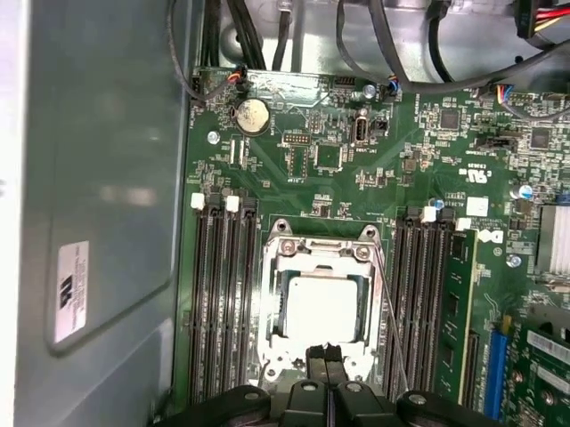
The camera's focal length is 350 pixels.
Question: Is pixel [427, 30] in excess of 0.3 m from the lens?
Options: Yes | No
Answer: No

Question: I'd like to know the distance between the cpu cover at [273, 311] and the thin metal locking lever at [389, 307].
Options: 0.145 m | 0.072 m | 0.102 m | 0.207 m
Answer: 0.072 m

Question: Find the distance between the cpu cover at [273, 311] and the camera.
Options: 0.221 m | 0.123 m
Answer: 0.221 m

